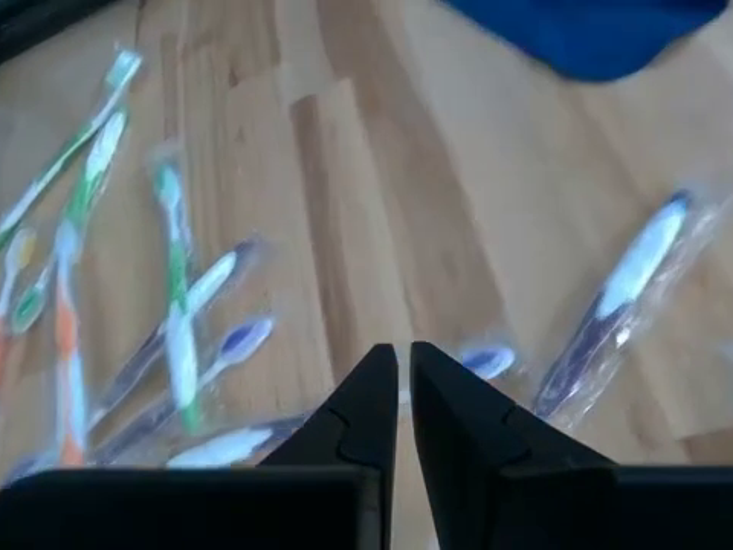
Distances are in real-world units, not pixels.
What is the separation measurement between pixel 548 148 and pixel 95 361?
0.920ft

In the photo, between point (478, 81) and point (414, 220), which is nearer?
point (414, 220)

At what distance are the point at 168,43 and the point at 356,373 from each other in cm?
41.1

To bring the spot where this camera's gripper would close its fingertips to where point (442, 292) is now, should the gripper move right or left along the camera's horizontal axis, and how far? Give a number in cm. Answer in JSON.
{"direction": "right", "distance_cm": 2.6}

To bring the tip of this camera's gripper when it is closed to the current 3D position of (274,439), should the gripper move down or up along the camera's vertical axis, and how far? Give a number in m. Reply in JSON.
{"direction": "down", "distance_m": 0.058}

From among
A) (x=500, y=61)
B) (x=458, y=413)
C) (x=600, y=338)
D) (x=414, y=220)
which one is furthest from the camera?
(x=500, y=61)

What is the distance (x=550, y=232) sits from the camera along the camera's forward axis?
232 mm

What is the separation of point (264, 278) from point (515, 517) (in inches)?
9.31

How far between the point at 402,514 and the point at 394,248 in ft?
0.407

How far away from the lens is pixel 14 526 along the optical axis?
1.37 inches

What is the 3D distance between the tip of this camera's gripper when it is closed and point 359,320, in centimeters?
13.8

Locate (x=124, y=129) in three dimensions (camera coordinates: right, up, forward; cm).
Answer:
(-18.5, 11.2, 37.6)

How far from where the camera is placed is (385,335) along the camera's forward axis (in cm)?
23.9

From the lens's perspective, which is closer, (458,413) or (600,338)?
(458,413)

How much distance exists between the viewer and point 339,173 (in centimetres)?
28.8

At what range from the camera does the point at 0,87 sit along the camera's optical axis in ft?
1.542

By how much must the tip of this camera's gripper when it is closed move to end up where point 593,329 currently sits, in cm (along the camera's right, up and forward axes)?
(8.5, -0.4, 9.8)

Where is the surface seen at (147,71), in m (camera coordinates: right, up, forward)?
(-0.177, 0.165, 0.397)

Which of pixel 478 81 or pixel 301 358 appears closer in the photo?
pixel 301 358

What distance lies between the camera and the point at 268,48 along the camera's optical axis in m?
0.357

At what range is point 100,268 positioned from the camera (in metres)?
0.323

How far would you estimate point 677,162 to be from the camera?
225mm

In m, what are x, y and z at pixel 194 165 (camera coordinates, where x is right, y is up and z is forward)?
(-0.116, 0.074, 0.333)

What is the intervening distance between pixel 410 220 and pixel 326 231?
0.048m

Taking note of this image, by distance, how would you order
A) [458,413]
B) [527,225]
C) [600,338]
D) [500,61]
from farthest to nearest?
[500,61], [527,225], [600,338], [458,413]

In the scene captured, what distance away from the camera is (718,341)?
0.629 ft

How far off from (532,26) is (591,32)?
0.033 meters
